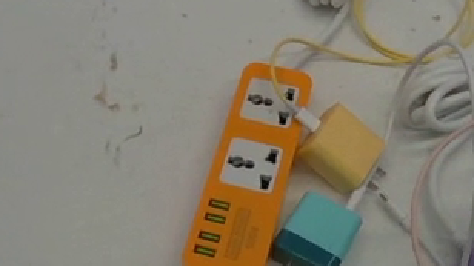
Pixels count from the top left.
If the picture were rotated 270 degrees clockwise, would the yellow plug at column 342, row 146 appear below or above the orange power strip at column 248, row 176?
above
For the orange power strip at column 248, row 176 to have a larger x coordinate than the yellow plug at column 342, row 146, which way must the x-axis increase across the image: right or left?
left
